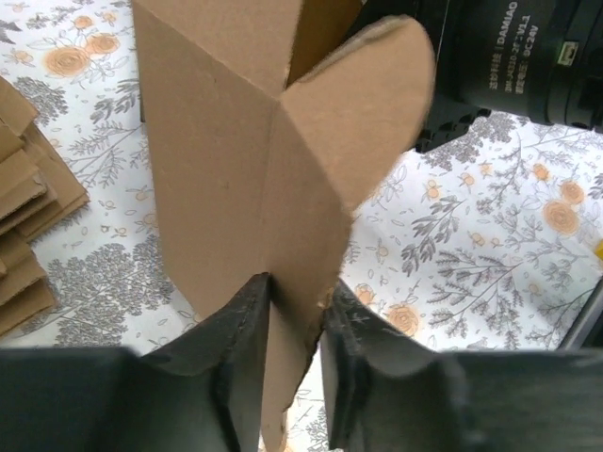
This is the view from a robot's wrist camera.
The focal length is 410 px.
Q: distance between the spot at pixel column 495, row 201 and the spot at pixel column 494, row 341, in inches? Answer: About 5.7 inches
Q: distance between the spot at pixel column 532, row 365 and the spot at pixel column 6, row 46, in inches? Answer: About 20.4 inches
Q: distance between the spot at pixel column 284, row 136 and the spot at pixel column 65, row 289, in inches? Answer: About 10.8 inches
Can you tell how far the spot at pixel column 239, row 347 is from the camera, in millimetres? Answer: About 81 millimetres
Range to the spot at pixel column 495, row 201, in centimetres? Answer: About 41.6 centimetres
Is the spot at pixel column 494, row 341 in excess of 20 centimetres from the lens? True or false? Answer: True
